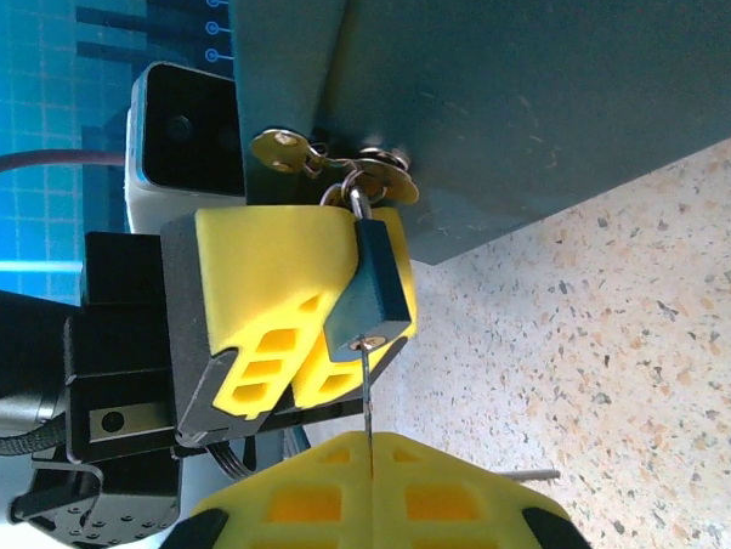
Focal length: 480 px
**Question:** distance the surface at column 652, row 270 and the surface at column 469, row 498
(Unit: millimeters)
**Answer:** ~94mm

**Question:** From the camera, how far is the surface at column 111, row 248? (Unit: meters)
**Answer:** I'd say 0.147m.

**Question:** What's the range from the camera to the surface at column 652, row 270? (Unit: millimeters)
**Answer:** That's 129mm.

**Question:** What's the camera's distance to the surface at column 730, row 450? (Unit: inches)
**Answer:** The depth is 4.3in.

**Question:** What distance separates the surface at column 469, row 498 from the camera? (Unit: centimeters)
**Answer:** It's 6.9cm away.

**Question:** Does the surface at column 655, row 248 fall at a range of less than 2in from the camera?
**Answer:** no

